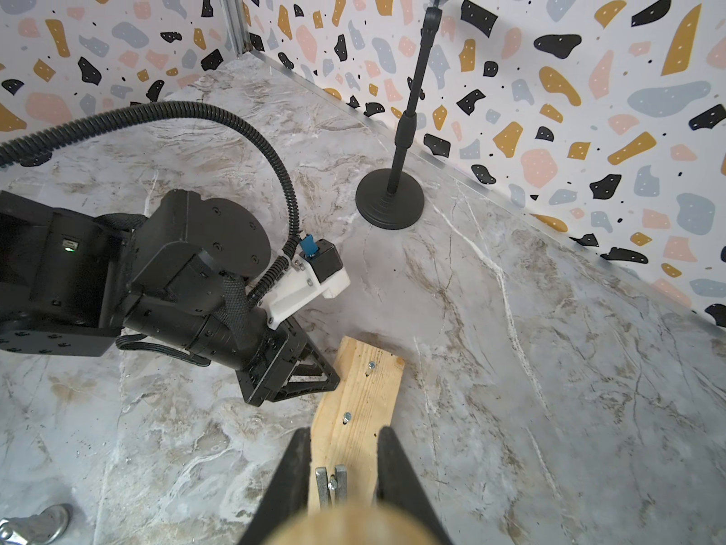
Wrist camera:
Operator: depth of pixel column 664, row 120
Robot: Its depth is about 0.390 m.
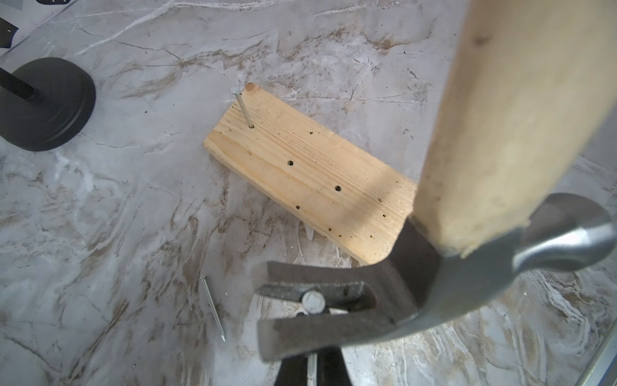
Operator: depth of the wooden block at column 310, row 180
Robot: Its depth is about 0.191 m.
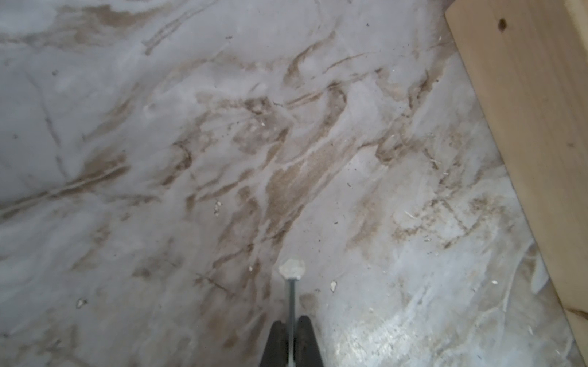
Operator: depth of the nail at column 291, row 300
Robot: Its depth is about 0.101 m.
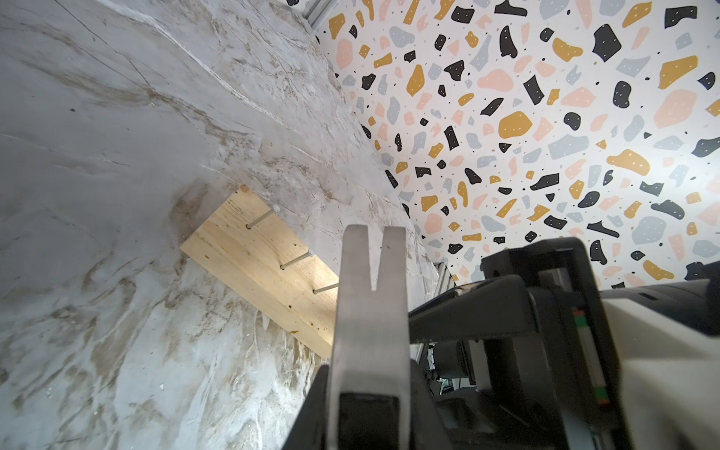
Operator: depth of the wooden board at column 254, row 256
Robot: Its depth is about 0.244 m.
